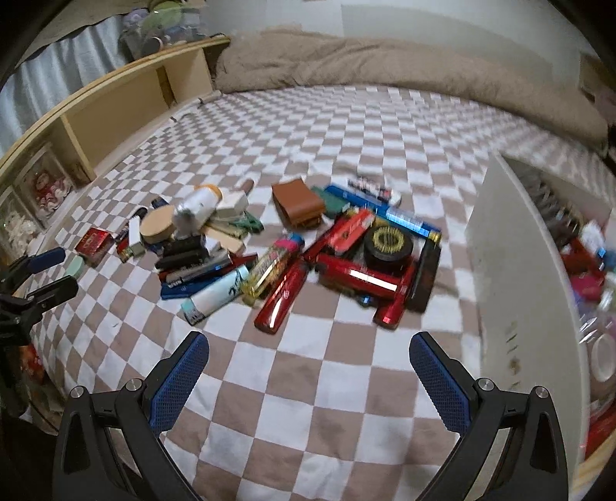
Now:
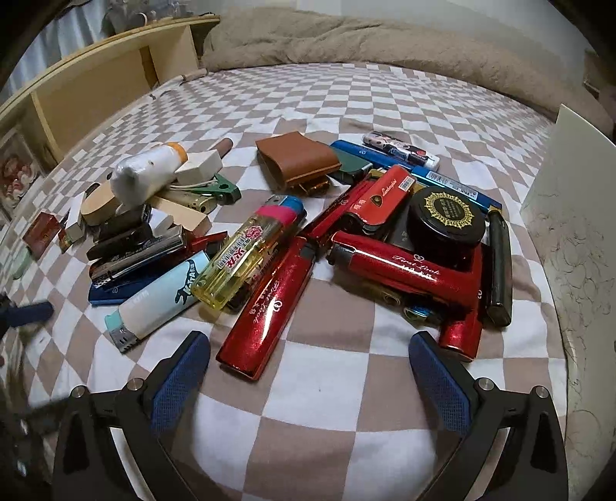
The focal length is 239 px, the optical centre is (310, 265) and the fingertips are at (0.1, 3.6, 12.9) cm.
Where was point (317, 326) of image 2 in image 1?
[307, 306]
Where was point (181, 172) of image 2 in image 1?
[221, 209]
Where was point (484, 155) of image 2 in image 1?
[446, 186]
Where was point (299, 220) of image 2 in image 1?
[300, 247]
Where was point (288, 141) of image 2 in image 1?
[293, 189]
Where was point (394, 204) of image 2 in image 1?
[355, 237]
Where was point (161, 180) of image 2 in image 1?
[207, 214]
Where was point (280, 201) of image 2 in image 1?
[288, 237]
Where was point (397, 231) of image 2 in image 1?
[358, 252]
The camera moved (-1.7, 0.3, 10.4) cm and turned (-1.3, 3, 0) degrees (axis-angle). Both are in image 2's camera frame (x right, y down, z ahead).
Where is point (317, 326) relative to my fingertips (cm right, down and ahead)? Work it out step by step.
Same point in image 1: (307, 306)
Lens distortion: too large to triangulate
Depth: about 11.2 cm
Right of the camera = (x - centre x) * depth / focal length = (317 - 310) * 11.2 / 239 = 0.3 cm
Down from the camera = (y - centre y) * depth / focal length = (326 - 265) * 11.2 / 239 = 2.9 cm
Offset = (right, down, depth) - fingertips = (0.3, 2.9, 11.2) - (0.1, 3.6, 12.9) = (0.2, -0.7, -1.7) cm
Between the fingers? maybe
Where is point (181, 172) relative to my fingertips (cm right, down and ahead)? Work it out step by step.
Same point in image 1: (221, 209)
Lens distortion: too large to triangulate
Depth: about 18.1 cm
Right of the camera: about -11.6 cm
Down from the camera: about -8.4 cm
Offset = (right, down, depth) - fingertips = (-11.6, -8.4, 18.1) - (0.1, 3.6, 12.9) = (-11.7, -12.0, 5.2) cm
Between the fingers? no
